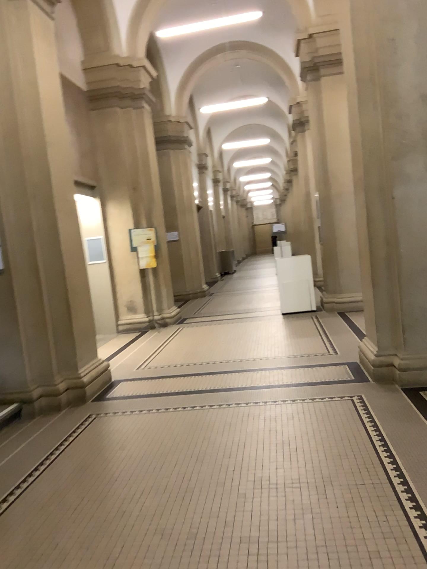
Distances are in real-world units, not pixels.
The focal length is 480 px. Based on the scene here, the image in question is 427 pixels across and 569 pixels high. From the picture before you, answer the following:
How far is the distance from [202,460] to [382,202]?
8.58 feet

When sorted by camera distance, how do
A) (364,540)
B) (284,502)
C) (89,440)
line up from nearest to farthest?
1. (364,540)
2. (284,502)
3. (89,440)

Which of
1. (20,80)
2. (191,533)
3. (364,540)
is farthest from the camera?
(20,80)

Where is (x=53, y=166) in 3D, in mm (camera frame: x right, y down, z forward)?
(-1565, -1129, 4648)

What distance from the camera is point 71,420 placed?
4.18 meters

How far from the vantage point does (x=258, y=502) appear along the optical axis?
2570 mm

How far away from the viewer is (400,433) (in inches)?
126

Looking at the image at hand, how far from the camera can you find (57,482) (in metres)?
3.08

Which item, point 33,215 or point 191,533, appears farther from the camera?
point 33,215

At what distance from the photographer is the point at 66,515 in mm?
2668

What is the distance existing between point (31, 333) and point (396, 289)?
3.41 m

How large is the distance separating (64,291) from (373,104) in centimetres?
337

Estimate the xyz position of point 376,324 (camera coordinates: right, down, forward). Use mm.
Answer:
(1497, 387, 4434)

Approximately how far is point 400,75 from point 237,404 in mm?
3088

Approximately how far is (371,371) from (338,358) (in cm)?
65

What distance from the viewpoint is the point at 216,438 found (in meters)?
3.48

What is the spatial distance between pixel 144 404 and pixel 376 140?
3125 mm

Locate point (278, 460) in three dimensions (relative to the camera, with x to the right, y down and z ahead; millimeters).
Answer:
(402, 1120, 3021)

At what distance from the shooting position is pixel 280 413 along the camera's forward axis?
3.81 metres

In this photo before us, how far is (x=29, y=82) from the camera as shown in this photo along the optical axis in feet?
15.0

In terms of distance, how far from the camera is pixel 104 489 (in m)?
2.92

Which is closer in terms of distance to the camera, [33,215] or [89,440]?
[89,440]
